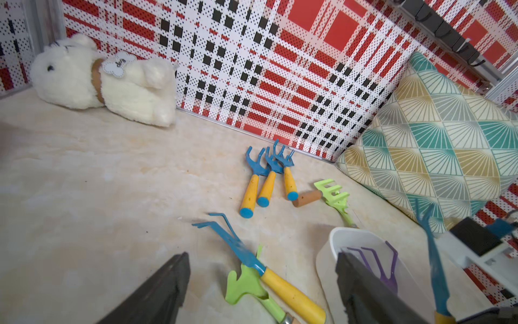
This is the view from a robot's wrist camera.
(1) Tell the distance of the fingers tips to the yellow handle at (251,195).
Solution: 26.2 cm
